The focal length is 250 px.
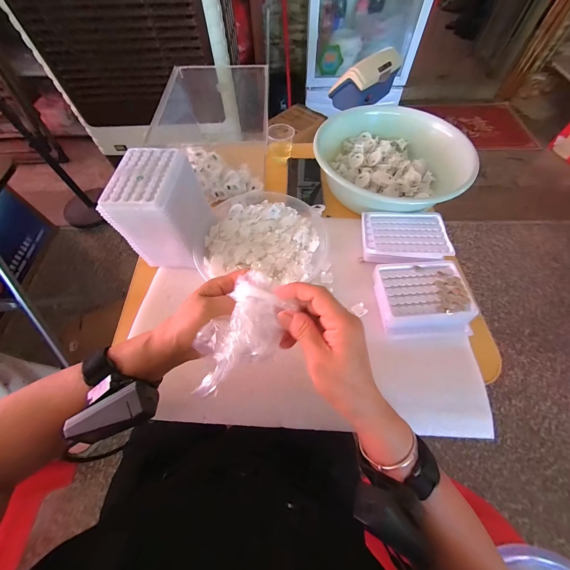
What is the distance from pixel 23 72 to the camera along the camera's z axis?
54.62 inches

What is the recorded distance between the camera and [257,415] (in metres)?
0.341

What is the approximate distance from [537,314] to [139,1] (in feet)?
6.632

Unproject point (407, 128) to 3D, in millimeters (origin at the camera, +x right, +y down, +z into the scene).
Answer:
(254, -325, 517)

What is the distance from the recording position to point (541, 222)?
160.5 cm

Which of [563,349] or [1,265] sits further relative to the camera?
[563,349]

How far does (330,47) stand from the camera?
1.350 m

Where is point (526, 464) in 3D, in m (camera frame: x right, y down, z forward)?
(0.870, 0.648, 0.900)

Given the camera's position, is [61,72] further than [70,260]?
No

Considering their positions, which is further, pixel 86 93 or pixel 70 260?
pixel 70 260

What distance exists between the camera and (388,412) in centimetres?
23.0

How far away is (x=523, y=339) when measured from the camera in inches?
44.70

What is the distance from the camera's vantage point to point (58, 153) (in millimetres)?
1569

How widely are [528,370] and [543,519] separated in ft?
1.671

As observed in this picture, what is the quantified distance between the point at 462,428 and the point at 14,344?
1.792 m

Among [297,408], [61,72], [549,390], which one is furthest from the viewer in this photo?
[549,390]

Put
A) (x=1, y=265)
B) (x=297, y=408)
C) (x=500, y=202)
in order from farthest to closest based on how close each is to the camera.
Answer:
1. (x=500, y=202)
2. (x=1, y=265)
3. (x=297, y=408)

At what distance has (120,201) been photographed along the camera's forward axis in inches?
13.11

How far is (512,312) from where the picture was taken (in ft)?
3.899

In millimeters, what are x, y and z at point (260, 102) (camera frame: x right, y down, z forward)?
(-150, -1095, 1496)

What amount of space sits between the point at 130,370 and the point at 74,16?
1.251 m

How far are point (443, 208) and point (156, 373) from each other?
235.3 centimetres

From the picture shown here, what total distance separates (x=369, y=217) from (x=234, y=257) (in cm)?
25.5
